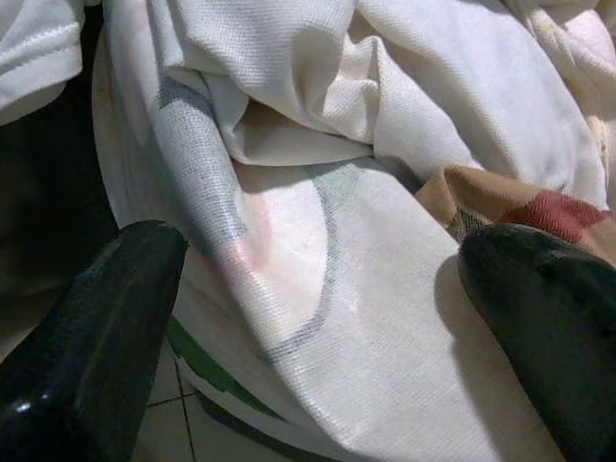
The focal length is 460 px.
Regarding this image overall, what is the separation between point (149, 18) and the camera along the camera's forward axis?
117 millimetres

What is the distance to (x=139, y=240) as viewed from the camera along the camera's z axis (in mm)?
86

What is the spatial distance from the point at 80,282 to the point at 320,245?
60 mm

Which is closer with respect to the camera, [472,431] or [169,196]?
[472,431]

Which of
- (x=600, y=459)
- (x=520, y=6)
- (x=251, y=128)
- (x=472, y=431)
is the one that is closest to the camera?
(x=600, y=459)

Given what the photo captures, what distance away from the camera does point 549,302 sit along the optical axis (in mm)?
76

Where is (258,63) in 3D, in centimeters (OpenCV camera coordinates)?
(-1.2, -3.9, 10.5)

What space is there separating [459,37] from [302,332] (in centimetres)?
9.8

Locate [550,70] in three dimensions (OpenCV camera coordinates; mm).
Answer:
(83, -55, 155)

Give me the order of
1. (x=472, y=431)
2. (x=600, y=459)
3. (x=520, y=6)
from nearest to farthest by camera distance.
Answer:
(x=600, y=459) < (x=472, y=431) < (x=520, y=6)

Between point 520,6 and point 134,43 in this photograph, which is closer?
point 134,43

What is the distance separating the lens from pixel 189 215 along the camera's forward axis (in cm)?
11.5

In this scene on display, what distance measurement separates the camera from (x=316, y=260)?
0.113m

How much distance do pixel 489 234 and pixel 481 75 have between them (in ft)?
0.200

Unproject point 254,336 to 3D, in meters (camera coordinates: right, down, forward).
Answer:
(-0.012, 0.023, 0.101)

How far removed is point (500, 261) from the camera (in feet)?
0.294

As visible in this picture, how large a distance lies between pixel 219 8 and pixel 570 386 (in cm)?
10.5

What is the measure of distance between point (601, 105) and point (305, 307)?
0.150 meters

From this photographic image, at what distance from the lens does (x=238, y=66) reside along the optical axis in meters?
0.104

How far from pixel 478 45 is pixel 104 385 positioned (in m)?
0.133

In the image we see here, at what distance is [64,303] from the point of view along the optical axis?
6.6 centimetres

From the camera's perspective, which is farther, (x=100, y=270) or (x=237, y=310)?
(x=237, y=310)

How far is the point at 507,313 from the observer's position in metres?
0.089
